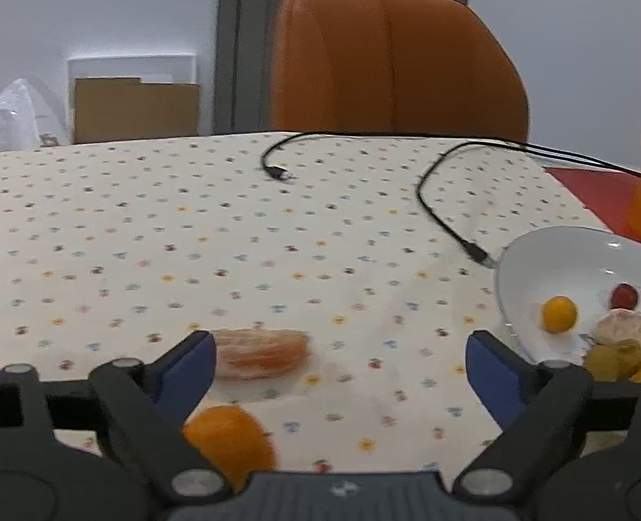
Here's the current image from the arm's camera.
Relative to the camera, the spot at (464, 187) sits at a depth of 48 cm.
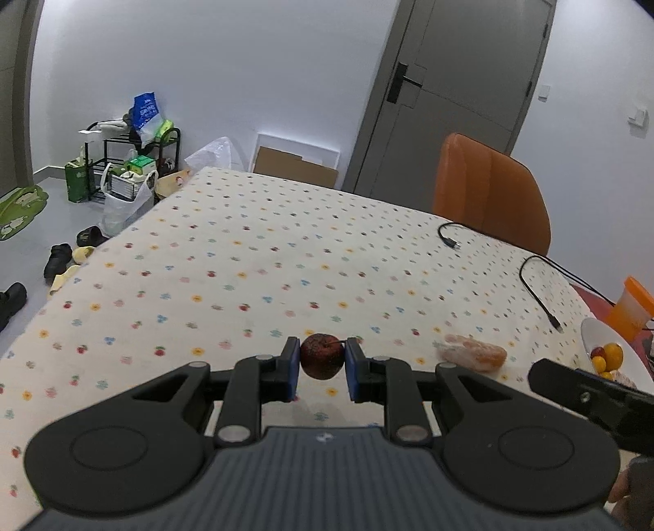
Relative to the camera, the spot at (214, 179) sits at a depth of 41 cm.
